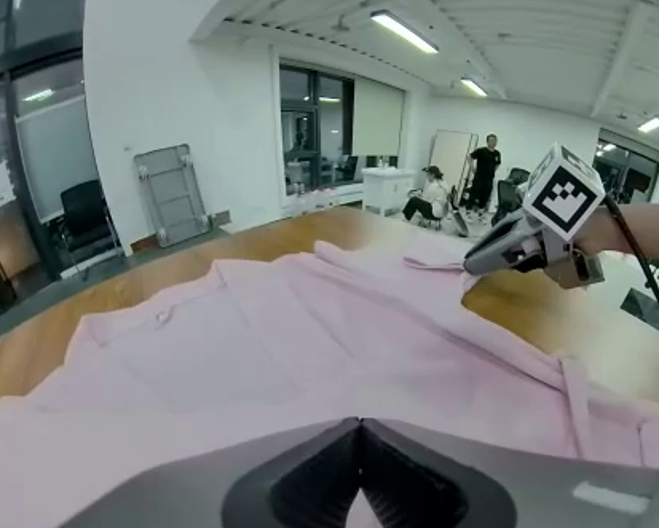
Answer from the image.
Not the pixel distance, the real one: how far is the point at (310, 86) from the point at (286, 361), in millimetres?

4775

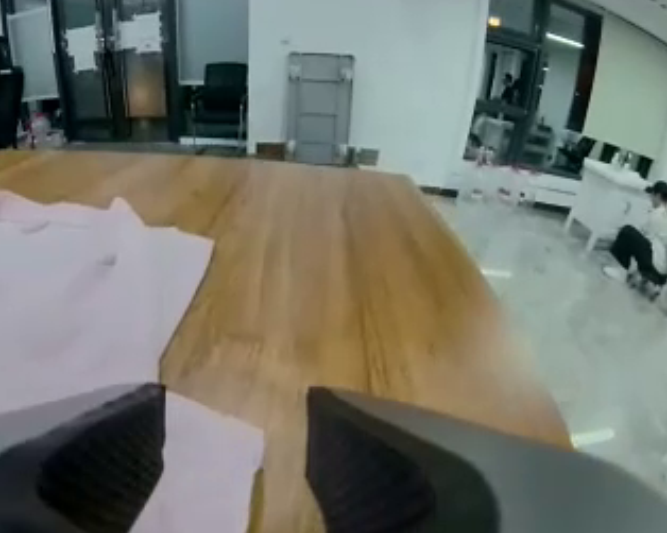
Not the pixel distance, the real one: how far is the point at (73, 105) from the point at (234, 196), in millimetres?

4437

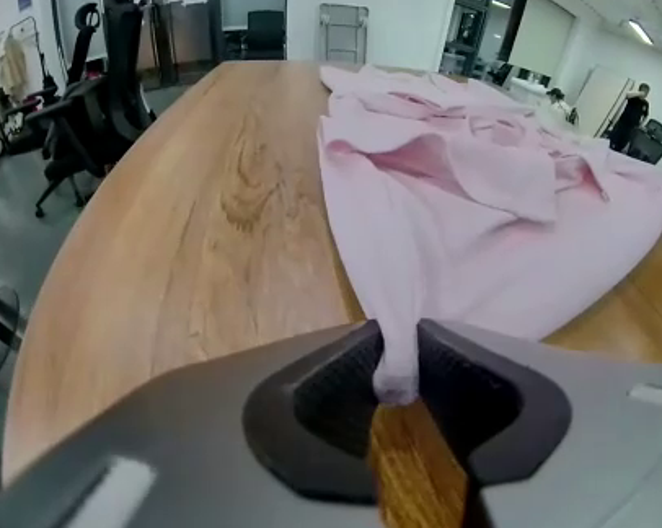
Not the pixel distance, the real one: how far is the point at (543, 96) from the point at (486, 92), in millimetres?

4152

